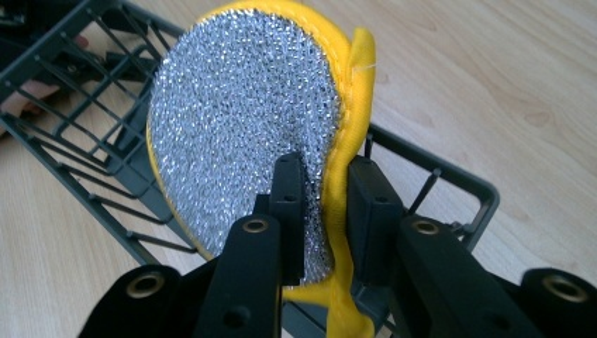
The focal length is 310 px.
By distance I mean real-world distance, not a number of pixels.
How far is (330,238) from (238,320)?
0.151 feet

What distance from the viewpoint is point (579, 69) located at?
0.218 meters

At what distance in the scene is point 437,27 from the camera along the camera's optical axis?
253 millimetres

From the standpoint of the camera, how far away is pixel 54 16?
0.818 feet

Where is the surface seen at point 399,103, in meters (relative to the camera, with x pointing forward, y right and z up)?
(0.231, 0.077, 0.049)

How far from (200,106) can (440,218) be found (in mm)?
162

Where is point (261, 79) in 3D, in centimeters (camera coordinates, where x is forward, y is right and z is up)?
(9.6, -1.2, 2.8)

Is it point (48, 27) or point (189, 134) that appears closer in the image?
point (189, 134)

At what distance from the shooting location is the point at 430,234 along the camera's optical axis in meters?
0.065

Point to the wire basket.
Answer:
[85, 106]

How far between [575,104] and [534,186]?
0.230ft

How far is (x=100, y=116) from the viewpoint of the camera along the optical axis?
0.280m

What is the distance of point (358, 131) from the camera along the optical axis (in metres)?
0.088

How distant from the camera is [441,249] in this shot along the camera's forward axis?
0.060m

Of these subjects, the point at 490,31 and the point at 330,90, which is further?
the point at 490,31

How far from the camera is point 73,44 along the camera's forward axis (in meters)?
0.180

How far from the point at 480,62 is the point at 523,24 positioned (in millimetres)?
50

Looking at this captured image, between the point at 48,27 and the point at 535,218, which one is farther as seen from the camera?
the point at 48,27
